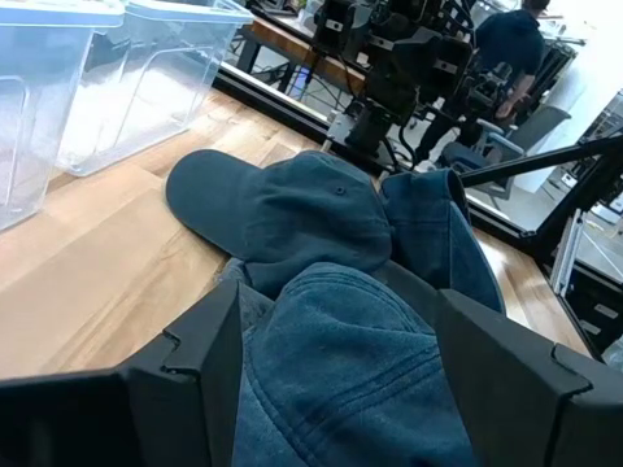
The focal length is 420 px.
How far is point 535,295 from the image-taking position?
1.969 feet

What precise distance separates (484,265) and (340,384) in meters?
0.20

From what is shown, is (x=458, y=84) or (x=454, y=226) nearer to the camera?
(x=454, y=226)

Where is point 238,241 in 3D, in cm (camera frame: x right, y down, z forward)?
(-5.8, 0.7, 33.8)

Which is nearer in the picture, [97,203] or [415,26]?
[97,203]

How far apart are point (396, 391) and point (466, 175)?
599 mm

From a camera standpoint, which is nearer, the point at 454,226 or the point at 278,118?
the point at 454,226

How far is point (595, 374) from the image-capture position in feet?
0.20

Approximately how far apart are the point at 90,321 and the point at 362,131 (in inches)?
21.28

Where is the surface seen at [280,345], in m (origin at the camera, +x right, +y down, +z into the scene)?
(-0.015, 0.056, 0.211)

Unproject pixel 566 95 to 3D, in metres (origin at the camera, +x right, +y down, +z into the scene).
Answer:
(2.467, -1.336, 3.931)

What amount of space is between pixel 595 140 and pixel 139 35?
663 mm

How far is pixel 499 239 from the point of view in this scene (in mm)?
741

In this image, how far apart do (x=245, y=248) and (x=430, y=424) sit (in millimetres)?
194

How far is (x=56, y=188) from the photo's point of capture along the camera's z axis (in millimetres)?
339

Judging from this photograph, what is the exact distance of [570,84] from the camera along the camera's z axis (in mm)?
3915

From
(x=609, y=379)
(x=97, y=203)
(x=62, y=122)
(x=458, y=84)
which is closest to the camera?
(x=609, y=379)

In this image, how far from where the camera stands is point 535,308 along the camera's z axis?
1.835 ft

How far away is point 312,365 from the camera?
0.654 ft

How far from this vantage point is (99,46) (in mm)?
280

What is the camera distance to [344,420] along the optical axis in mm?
182

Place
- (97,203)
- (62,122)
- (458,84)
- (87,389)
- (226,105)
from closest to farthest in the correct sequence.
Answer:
(87,389) < (62,122) < (97,203) < (458,84) < (226,105)

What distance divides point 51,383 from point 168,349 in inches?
1.25
